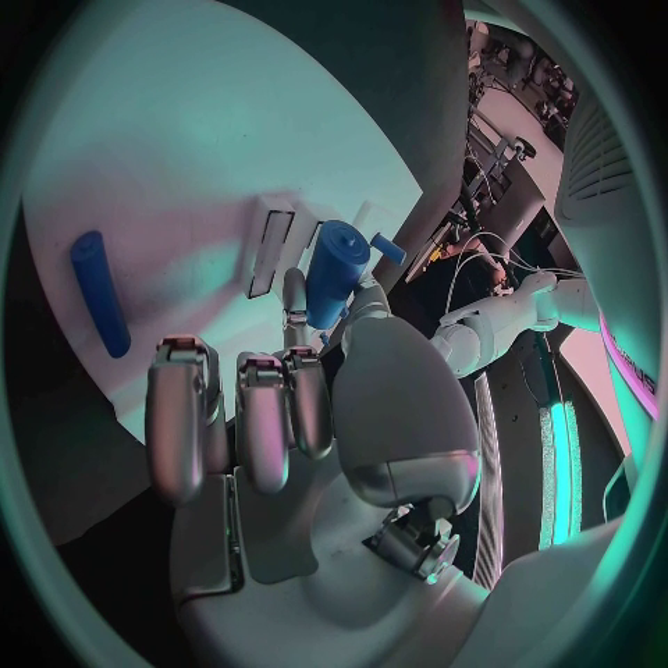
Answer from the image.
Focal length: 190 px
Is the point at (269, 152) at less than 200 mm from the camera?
Yep
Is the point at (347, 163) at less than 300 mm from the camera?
Yep
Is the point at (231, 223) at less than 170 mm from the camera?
Yep
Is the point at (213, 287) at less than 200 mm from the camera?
Yep
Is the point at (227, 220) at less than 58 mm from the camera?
Nope
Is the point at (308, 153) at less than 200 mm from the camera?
Yep
